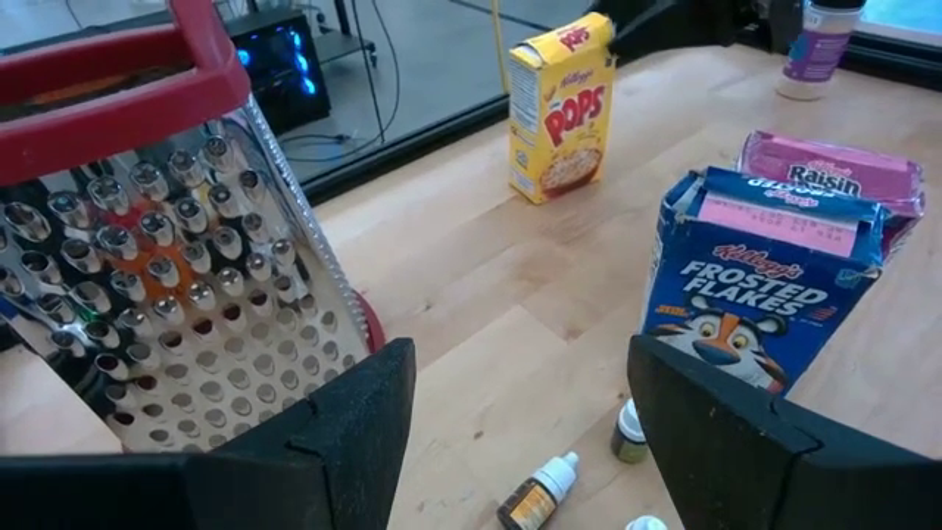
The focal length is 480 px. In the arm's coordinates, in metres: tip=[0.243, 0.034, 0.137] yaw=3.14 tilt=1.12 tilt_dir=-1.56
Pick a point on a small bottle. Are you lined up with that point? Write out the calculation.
Small bottle: pixel (527, 508)
Going straight down, the gripper lands: below the image
Offset right in the image: about 0.009 m
Offset up in the image: about 0.010 m
Image right, in the arm's axes = (cos(yaw), sin(yaw)) = (cos(3.14), sin(3.14)) = (-1.000, 0.002)
Image up, in the arm's axes = (-sin(yaw), cos(yaw)) = (-0.002, -1.000)
Move = offset right * image right + offset up * image up = 0.009 * (-1.000, 0.002) + 0.010 * (-0.002, -1.000) = (-0.009, -0.010) m
Target = tip + move = (0.243, 0.034) + (-0.009, -0.010) = (0.234, 0.024) m
Length of the move = sqrt((-0.009)^2 + (-0.010)^2) = 0.013 m
Lined up (within 0.02 m)? 0.013 < 0.02, so yes
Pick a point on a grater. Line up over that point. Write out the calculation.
Grater: pixel (171, 270)
Going straight down, the gripper lands: below the image
Offset right in the image: about -0.129 m
Offset up in the image: about 0.066 m
Image right, in the arm's axes = (cos(yaw), sin(yaw)) = (cos(3.14), sin(3.14)) = (-1.000, 0.002)
Image up, in the arm's axes = (-sin(yaw), cos(yaw)) = (-0.002, -1.000)
Move = offset right * image right + offset up * image up = -0.129 * (-1.000, 0.002) + 0.066 * (-0.002, -1.000) = (0.129, -0.066) m
Target = tip + move = (0.243, 0.034) + (0.129, -0.066) = (0.372, -0.032) m
Length of the move = sqrt(0.129^2 + (-0.066)^2) = 0.145 m
Lined up before moving (within 0.02 m)? 0.145 >= 0.02, so no
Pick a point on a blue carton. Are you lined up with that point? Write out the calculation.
Blue carton: pixel (767, 264)
Going straight down, the gripper lands: below the image
Offset right in the image: about 0.104 m
Offset up in the image: about 0.070 m
Image right, in the arm's axes = (cos(yaw), sin(yaw)) = (cos(3.14), sin(3.14)) = (-1.000, 0.002)
Image up, in the arm's axes = (-sin(yaw), cos(yaw)) = (-0.002, -1.000)
Move = offset right * image right + offset up * image up = 0.104 * (-1.000, 0.002) + 0.070 * (-0.002, -1.000) = (-0.104, -0.070) m
Target = tip + move = (0.243, 0.034) + (-0.104, -0.070) = (0.139, -0.036) m
Length of the move = sqrt((-0.104)^2 + (-0.070)^2) = 0.125 m
Lined up (within 0.02 m)? 0.125 >= 0.02, so no
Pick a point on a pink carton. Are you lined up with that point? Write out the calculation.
Pink carton: pixel (851, 171)
Going straight down, the gripper lands: below the image
Offset right in the image: about 0.157 m
Offset up in the image: about 0.115 m
Image right, in the arm's axes = (cos(yaw), sin(yaw)) = (cos(3.14), sin(3.14)) = (-1.000, 0.002)
Image up, in the arm's axes = (-sin(yaw), cos(yaw)) = (-0.002, -1.000)
Move = offset right * image right + offset up * image up = 0.157 * (-1.000, 0.002) + 0.115 * (-0.002, -1.000) = (-0.157, -0.115) m
Target = tip + move = (0.243, 0.034) + (-0.157, -0.115) = (0.086, -0.081) m
Length of the move = sqrt((-0.157)^2 + (-0.115)^2) = 0.195 m
Lined up (within 0.02 m)? 0.195 >= 0.02, so no
